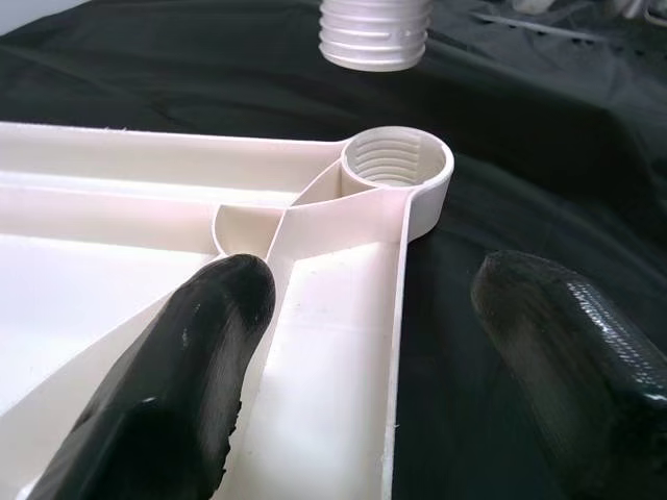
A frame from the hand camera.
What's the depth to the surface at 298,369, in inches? Somewhere near 6.1 in.
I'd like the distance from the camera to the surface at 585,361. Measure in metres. The surface at 585,361 sits about 0.064 m away.
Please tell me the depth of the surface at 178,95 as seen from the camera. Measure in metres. About 0.309 m.
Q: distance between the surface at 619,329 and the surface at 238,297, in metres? About 0.064 m, straight-line.
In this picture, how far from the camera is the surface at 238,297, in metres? I'd say 0.080 m.
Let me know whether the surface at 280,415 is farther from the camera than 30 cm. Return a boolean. False
